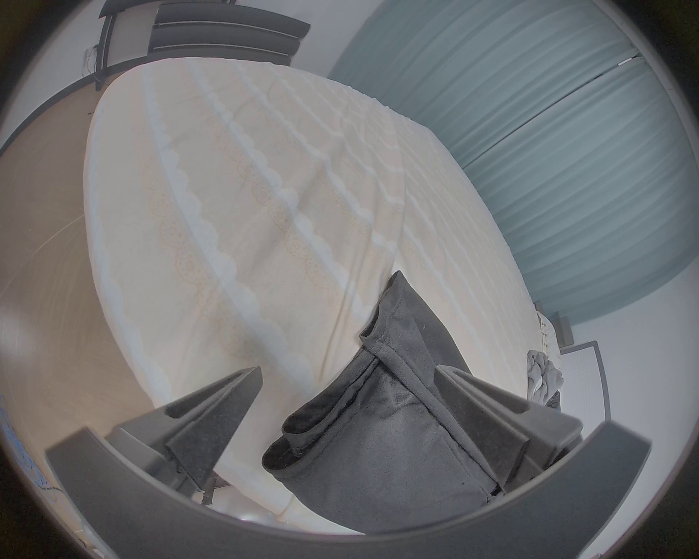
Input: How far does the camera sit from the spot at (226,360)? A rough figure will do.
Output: The spot at (226,360) appears at a camera distance of 9 cm.
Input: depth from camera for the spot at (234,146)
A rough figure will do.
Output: The estimated depth of the spot at (234,146) from the camera is 14 cm.
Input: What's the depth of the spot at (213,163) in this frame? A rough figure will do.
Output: The z-distance from the camera to the spot at (213,163) is 13 cm.
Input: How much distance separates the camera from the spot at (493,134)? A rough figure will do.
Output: Relative to the camera, the spot at (493,134) sits at a depth of 89 cm.
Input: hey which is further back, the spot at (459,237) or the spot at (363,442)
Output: For the spot at (459,237) versus the spot at (363,442), the deeper object is the spot at (459,237).
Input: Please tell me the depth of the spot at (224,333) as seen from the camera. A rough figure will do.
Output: The depth of the spot at (224,333) is 10 cm.
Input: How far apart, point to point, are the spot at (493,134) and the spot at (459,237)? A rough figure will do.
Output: The spot at (493,134) and the spot at (459,237) sit about 130 cm from each other.
